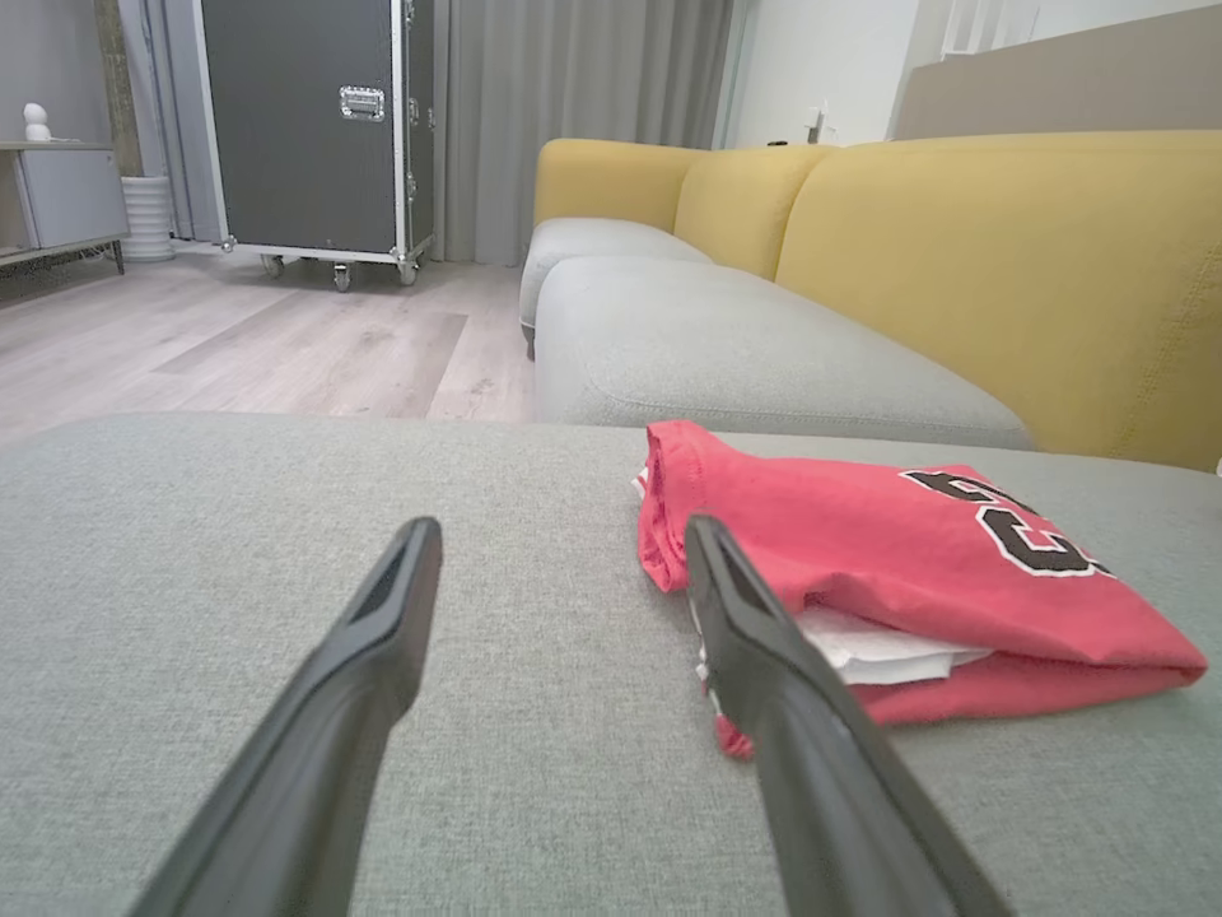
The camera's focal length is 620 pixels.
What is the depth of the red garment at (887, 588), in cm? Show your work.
True size ≈ 22.3 cm
Edges: (639, 548), (1185, 636)
Size in pixels = sqrt((1185 - 639)^2 + (636 - 548)^2) = 553 px
Distance from the camera = focal length * true size / size in pixels = 620 * 22.3 / 553 = 25.0 cm
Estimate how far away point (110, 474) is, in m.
0.353
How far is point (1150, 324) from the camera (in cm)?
63.7
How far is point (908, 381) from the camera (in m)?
0.744
